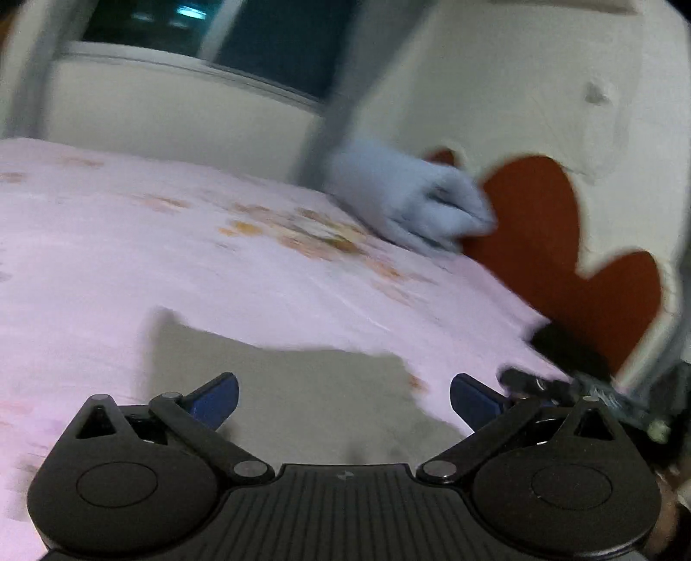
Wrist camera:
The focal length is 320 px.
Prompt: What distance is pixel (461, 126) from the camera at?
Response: Measured from the camera, pixel (461, 126) is 56.7 inches away.

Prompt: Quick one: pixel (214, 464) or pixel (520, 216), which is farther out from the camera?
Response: Seen from the camera, of pixel (520, 216) and pixel (214, 464) the further one is pixel (520, 216).

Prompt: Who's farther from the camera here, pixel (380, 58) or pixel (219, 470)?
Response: Between pixel (219, 470) and pixel (380, 58), the one that lies farther from the camera is pixel (380, 58).

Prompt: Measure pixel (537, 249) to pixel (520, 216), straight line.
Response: The distance from pixel (537, 249) to pixel (520, 216) is 6.1 inches.

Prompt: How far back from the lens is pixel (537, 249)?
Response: The range from the camera to pixel (537, 249) is 42.6 inches.

